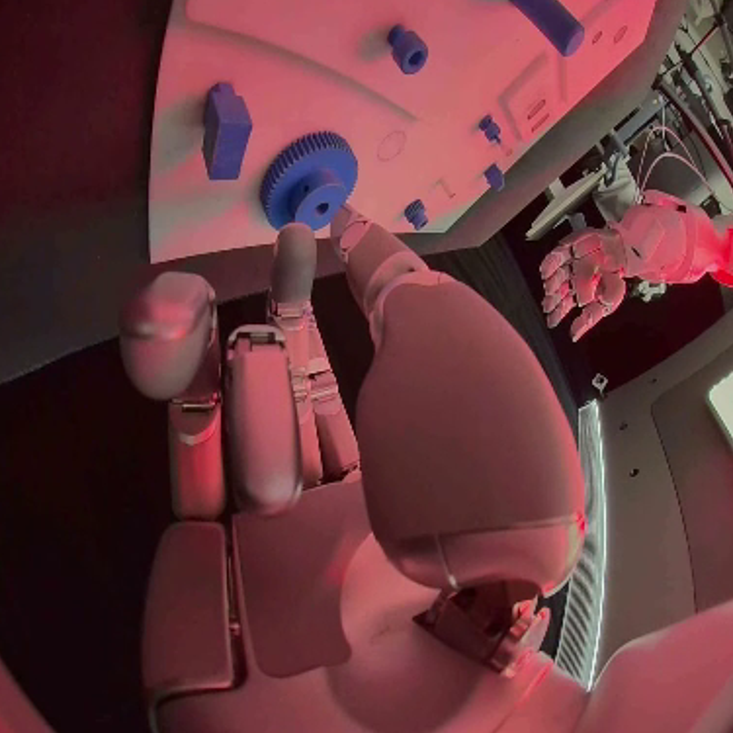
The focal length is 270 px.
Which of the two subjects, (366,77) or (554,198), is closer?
(366,77)

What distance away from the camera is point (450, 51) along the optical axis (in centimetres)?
9.1

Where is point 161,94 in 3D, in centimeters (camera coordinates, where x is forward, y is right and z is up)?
(5.7, -7.6, 7.7)

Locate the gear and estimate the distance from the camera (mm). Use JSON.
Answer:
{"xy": [309, 180], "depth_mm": 126}

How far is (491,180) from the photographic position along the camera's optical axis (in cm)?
27.1

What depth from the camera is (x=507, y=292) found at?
1896mm

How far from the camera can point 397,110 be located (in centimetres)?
13.1

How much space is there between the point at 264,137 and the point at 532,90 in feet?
0.73

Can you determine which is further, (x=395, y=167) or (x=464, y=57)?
(x=395, y=167)

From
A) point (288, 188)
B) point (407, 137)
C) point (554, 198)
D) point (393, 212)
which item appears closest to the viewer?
point (288, 188)

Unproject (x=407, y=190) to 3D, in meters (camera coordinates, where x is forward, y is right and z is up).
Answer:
(0.228, 0.040, 0.134)

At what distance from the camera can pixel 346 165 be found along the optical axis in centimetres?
13.6

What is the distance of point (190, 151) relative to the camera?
0.282ft

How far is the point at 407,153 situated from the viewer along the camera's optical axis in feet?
0.58

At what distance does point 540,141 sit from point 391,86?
0.32 metres

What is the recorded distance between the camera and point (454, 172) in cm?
24.0

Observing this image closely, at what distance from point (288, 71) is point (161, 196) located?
7.8 cm

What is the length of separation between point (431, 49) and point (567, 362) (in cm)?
299.6
